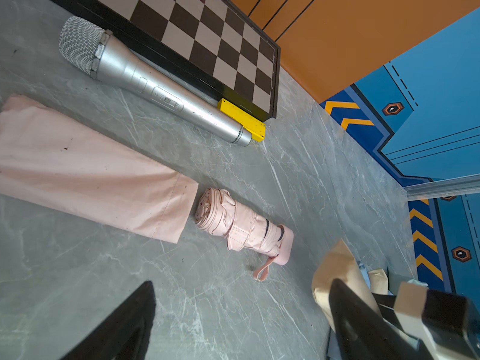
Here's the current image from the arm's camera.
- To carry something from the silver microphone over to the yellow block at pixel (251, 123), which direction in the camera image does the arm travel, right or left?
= right
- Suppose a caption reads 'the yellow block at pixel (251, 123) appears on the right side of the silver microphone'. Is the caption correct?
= yes
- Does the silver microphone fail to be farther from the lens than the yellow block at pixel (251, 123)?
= yes
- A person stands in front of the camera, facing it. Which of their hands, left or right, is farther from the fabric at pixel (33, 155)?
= left
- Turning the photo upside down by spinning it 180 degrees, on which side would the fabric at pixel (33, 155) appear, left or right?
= right
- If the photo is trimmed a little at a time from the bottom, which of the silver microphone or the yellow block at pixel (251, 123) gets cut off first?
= the yellow block
